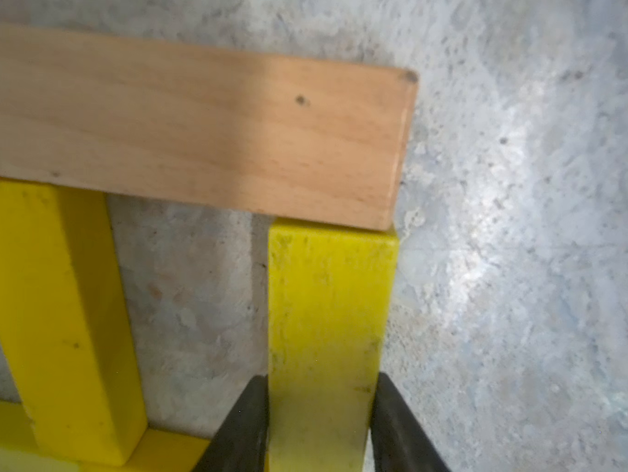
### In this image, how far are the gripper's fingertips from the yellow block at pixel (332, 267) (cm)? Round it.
5 cm

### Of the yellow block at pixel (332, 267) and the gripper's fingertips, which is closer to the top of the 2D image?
the yellow block at pixel (332, 267)

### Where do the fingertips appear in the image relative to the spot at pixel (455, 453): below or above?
above

